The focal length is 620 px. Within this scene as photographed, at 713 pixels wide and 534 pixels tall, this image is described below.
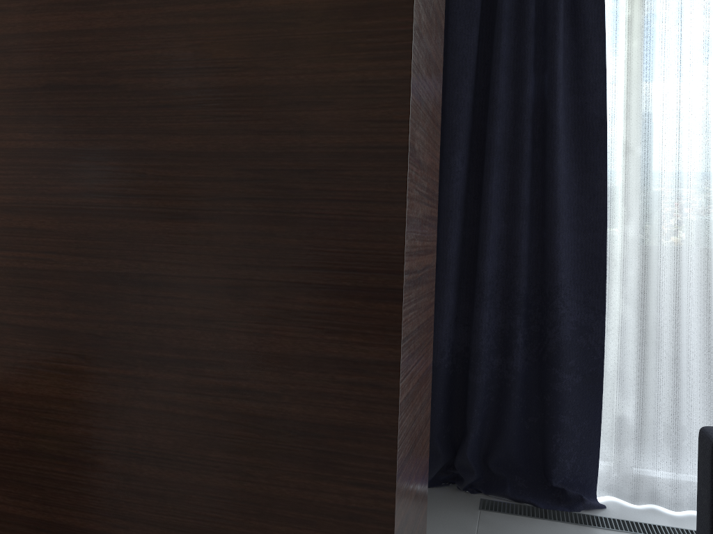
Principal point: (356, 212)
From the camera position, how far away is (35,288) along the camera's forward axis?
1409 mm

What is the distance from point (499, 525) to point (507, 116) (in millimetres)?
1693

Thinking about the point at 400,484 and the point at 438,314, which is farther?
the point at 438,314

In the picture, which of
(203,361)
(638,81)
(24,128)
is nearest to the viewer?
(203,361)

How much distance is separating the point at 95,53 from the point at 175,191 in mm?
381

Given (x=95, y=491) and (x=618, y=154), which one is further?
(x=618, y=154)

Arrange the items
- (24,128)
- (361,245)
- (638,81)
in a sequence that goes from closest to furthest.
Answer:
(361,245) → (24,128) → (638,81)

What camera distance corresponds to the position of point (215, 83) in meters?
1.31

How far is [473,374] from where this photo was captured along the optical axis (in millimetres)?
2693

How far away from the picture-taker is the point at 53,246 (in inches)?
55.2

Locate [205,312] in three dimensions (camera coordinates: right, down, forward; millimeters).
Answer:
(-318, 212, 1296)

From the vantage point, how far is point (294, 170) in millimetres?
1259

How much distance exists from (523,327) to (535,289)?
180mm

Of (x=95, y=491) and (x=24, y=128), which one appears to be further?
(x=24, y=128)

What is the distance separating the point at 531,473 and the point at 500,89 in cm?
170

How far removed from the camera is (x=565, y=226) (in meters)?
2.66

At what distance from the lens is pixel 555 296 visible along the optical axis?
2.64 metres

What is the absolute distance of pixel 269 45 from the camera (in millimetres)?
1285

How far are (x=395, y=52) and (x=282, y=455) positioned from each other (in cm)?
84

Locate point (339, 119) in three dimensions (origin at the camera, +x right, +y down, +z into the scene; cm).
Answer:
(-3, -19, 124)

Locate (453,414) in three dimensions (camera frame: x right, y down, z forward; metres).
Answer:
(0.44, 0.92, 2.80)

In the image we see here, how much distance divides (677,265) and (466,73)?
122 centimetres

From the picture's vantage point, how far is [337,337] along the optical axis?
4.00 ft
